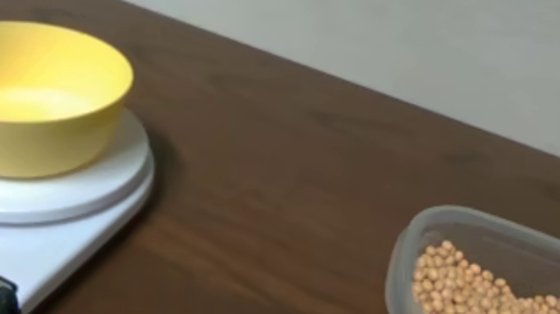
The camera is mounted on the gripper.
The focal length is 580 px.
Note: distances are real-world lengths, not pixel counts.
how far between point [85, 263] and point [18, 159]
Tell me briefly. -> Straight-line distance, point [85, 263] to point [18, 159]: 72 millimetres.
Quick check: how far is point [83, 170] from point [179, 103]? Tell me briefly. -> Between point [83, 170] and point [179, 103], the distance is 183 millimetres.
Give the depth of point [181, 29] relative to the camera. Tell me briefly. -> The camera sees point [181, 29] at a depth of 637 millimetres.
Point [283, 244] and point [179, 103]: which of them is farther from the lens? Answer in a sentence. -> Comparing point [283, 244] with point [179, 103], the object at greater depth is point [179, 103].
Seen from the camera, which is farther off, point [385, 203] or point [83, 170]? Answer in a sentence. -> Of point [385, 203] and point [83, 170], the more remote from the camera is point [385, 203].
